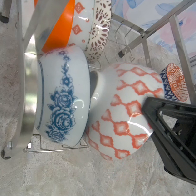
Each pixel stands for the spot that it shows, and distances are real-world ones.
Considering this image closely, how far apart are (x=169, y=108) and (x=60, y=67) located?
10.8cm

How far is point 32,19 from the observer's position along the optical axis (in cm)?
11.5

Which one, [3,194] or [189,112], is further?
[3,194]

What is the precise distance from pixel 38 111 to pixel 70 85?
4.3 cm

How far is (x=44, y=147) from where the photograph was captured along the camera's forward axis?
26.2 cm

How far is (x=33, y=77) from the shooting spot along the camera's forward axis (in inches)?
5.04

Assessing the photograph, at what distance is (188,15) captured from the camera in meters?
0.59

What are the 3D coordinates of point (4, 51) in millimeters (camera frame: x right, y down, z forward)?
(-165, -75, 270)

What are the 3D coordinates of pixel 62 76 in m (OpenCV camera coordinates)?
(-0.035, -0.018, 0.153)

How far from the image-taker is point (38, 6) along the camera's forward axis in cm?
10.6

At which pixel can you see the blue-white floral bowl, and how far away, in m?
(61,96), 0.150 m

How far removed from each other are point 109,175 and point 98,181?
0.03 m

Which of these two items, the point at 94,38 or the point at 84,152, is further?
the point at 84,152

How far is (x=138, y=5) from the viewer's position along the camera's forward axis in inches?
20.45

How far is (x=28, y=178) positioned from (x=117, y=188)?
0.20 m

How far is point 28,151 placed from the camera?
0.786 feet

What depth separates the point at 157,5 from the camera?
1.754 ft

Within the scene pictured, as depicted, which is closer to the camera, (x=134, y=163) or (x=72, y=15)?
(x=72, y=15)
